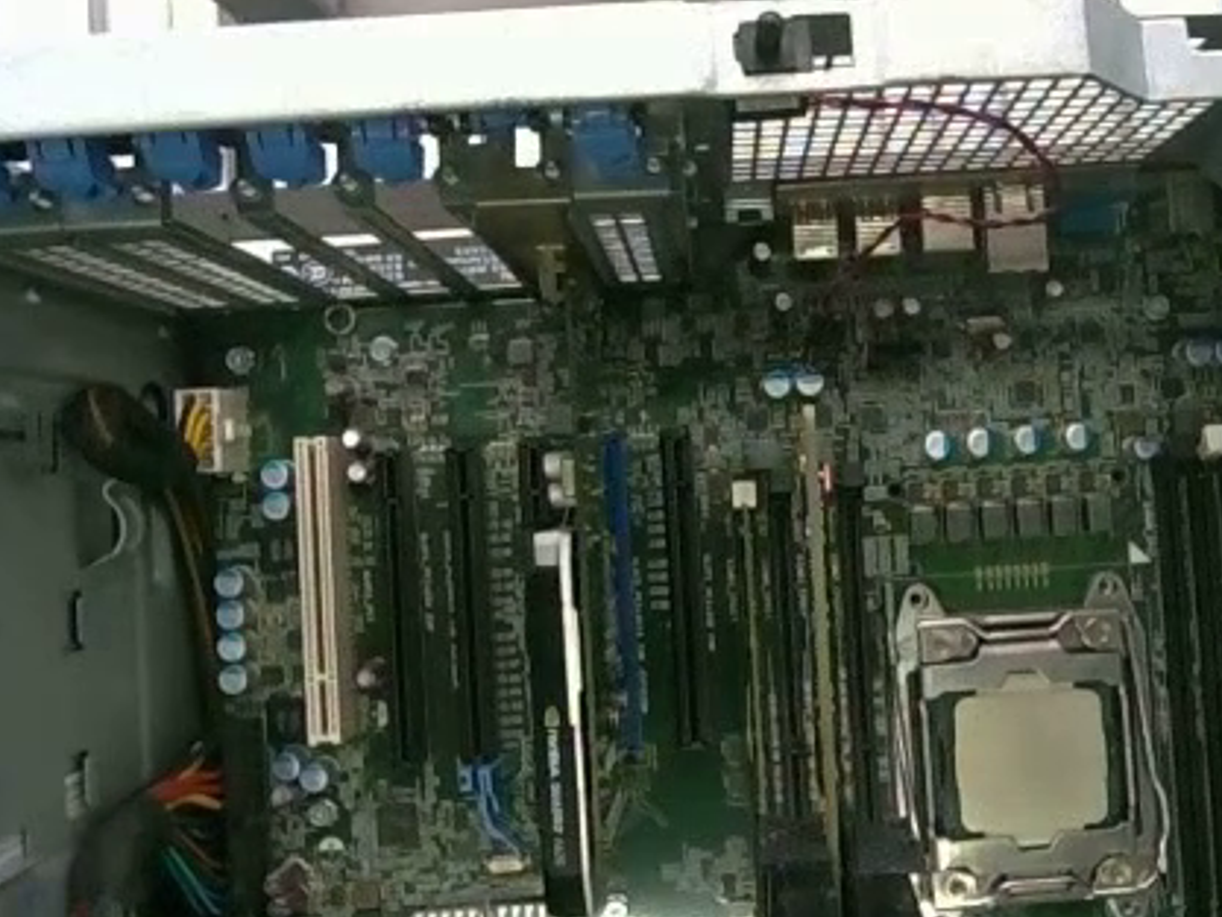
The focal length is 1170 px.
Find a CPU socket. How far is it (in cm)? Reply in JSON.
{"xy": [1032, 763], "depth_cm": 33.1}
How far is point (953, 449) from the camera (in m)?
0.342
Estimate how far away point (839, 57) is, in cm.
19.5
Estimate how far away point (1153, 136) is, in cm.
29.0
